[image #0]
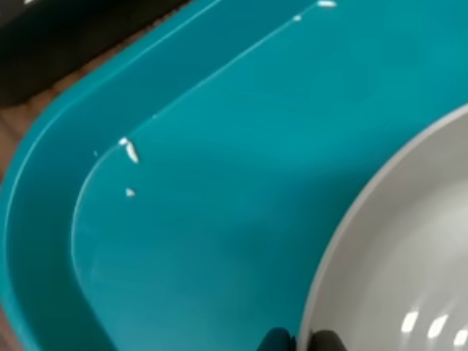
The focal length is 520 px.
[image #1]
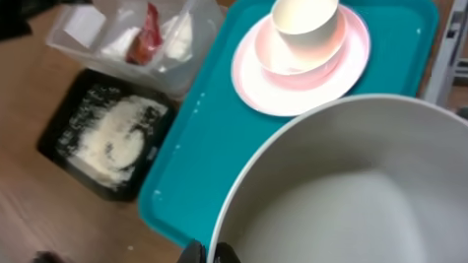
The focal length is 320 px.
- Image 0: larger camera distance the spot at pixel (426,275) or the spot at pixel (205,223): spot at pixel (205,223)
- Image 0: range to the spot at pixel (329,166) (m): 0.149
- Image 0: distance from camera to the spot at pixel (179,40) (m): 0.152
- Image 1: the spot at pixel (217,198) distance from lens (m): 0.431
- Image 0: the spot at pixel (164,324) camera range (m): 0.150
